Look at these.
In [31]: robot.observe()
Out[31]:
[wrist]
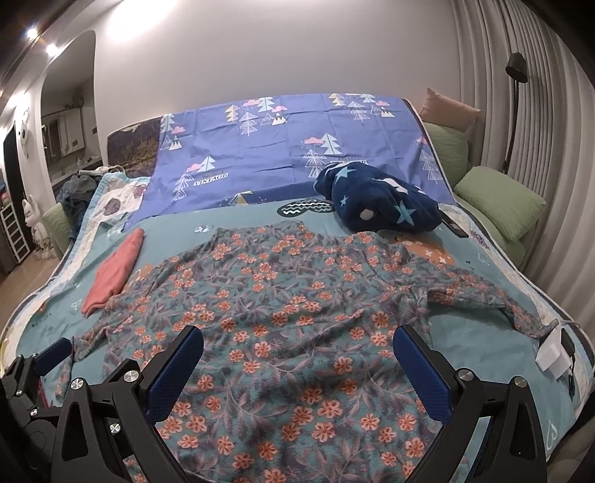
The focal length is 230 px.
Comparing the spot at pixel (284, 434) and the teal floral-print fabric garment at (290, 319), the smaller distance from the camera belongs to the spot at pixel (284, 434).
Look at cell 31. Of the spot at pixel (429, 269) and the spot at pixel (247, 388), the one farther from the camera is the spot at pixel (429, 269).
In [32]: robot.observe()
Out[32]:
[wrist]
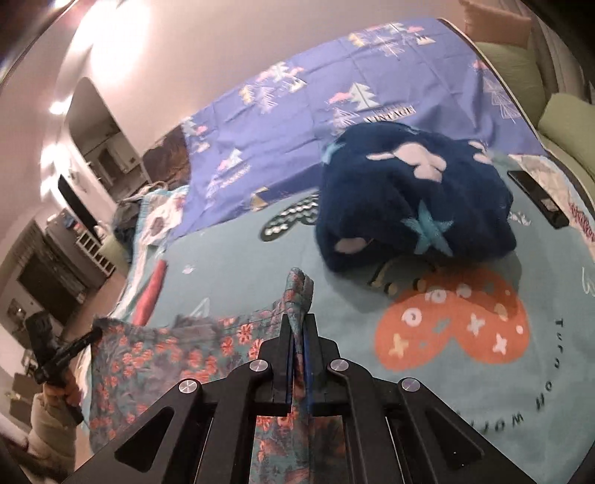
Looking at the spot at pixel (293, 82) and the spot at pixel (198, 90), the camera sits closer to the spot at pixel (293, 82).
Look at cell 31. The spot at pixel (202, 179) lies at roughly 98.0 centimetres from the camera.
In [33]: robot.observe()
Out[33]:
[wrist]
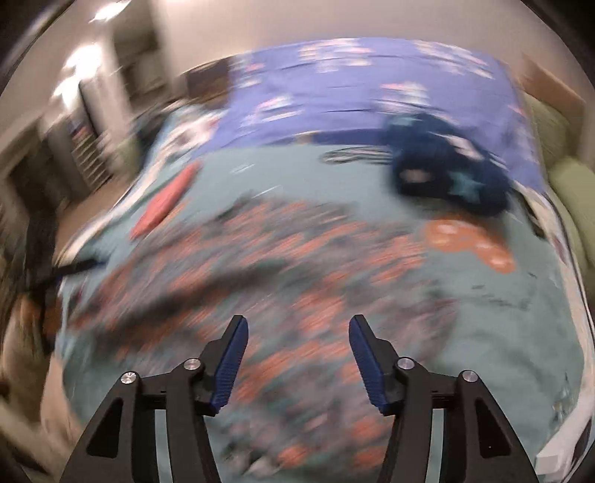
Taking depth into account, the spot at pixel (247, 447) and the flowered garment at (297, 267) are 18.2 centimetres apart.
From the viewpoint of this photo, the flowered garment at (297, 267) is 24.2 centimetres away.
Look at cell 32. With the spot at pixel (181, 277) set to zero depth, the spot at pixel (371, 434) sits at -38.8 centimetres.
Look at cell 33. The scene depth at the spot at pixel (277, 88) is 89.0 centimetres.
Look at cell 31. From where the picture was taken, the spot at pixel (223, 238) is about 46.8 centimetres away.
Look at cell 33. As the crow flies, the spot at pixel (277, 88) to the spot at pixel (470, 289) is 115.6 centimetres.
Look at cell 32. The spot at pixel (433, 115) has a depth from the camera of 48.4 centimetres.
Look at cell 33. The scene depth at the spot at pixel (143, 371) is 17.9 centimetres.
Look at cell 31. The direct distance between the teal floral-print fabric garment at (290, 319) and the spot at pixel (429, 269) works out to 23.2 centimetres.
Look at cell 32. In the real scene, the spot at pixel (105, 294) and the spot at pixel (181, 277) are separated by 363.2 centimetres, point to point.
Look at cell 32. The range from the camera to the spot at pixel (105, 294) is 264.3 centimetres.
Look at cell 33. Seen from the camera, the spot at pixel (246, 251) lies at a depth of 27.5 centimetres.
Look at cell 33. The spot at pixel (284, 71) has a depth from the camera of 87.0 centimetres.
